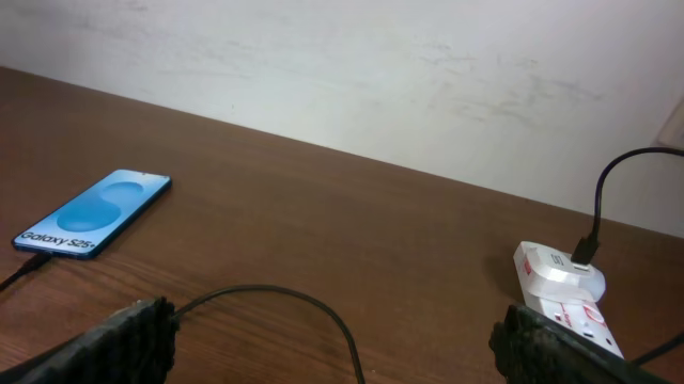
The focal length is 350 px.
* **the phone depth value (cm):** 33.9
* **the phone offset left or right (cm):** left by 25.7
